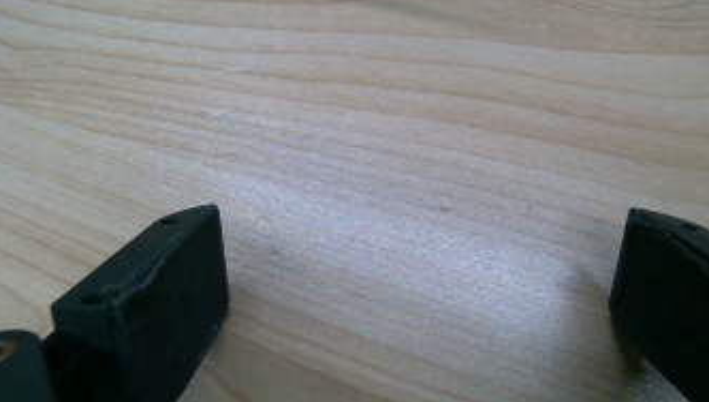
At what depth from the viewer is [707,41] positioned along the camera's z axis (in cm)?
13.0

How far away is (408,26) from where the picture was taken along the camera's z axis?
5.42 inches

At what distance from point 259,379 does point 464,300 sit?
45 millimetres

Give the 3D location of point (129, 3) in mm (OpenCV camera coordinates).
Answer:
(-69, -61, 148)

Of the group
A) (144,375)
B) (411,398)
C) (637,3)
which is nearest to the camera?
(144,375)

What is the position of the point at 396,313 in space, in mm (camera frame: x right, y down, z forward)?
(9, 24, 98)

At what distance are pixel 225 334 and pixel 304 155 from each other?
47 millimetres

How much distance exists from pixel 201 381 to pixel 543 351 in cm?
7.0

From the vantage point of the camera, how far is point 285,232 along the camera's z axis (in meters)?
0.11

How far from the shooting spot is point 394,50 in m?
0.13

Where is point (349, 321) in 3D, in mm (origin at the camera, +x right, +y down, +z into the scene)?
(-1, 26, 98)

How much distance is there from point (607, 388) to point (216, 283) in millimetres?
79

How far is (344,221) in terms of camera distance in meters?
0.11

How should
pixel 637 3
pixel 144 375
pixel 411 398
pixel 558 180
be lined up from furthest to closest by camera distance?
pixel 637 3 > pixel 558 180 > pixel 411 398 > pixel 144 375

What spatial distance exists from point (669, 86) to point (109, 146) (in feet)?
0.49

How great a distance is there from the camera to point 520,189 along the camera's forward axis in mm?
111

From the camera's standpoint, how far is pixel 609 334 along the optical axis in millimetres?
93

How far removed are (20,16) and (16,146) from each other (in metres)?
0.05

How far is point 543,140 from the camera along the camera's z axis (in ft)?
0.38

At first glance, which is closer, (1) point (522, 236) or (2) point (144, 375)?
(2) point (144, 375)

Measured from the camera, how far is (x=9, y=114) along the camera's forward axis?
12.9 centimetres

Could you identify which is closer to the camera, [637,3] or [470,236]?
[470,236]

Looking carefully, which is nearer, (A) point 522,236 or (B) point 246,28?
(A) point 522,236
